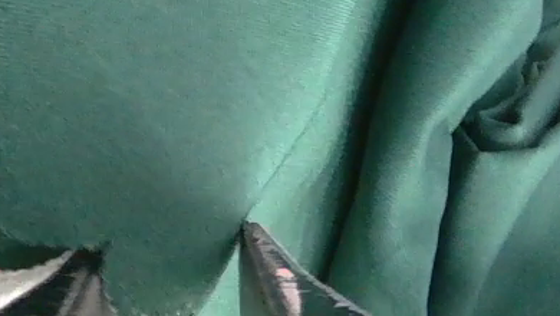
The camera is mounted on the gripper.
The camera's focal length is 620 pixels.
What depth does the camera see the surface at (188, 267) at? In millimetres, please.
140
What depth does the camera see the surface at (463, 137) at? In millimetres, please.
242
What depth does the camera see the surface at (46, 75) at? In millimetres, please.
95
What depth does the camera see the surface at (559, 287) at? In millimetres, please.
328
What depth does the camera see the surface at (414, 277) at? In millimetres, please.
190
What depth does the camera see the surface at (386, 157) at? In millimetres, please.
187
